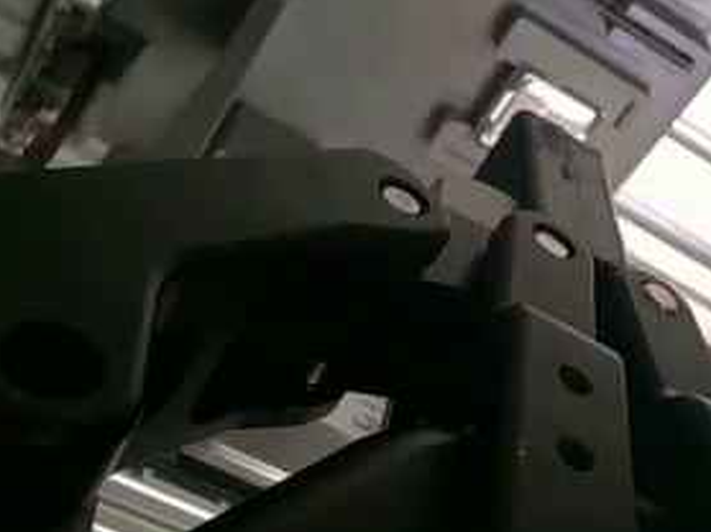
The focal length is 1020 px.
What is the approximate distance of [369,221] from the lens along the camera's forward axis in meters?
0.105

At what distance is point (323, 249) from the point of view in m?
0.100

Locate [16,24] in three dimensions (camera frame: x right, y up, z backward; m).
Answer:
(-0.122, 0.089, -0.384)

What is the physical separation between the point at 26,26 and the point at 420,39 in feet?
0.475

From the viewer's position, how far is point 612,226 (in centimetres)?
13.4

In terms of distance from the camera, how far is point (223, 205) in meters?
0.098

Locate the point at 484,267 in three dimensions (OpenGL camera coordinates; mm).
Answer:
(15, 0, -113)

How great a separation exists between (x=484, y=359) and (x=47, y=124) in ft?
0.854

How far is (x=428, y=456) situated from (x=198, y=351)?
2.6 centimetres

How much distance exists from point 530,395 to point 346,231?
27 mm

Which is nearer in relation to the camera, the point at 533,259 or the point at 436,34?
the point at 533,259

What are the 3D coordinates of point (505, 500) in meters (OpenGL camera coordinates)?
(0.011, -0.017, -0.073)

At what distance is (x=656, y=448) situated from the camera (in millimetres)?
96

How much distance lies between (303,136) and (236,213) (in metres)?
0.292

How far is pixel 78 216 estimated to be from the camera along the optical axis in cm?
8.7

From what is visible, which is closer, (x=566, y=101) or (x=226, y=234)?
(x=226, y=234)

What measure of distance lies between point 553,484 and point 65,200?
4.6cm

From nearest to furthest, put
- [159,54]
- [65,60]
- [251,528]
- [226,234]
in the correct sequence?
1. [251,528]
2. [226,234]
3. [65,60]
4. [159,54]

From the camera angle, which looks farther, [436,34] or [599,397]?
[436,34]

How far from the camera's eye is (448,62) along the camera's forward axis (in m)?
0.360

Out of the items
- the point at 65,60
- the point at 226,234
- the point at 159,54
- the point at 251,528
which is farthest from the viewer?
the point at 159,54

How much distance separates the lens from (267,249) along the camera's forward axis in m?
0.095

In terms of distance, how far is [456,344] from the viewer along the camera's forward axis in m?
0.106
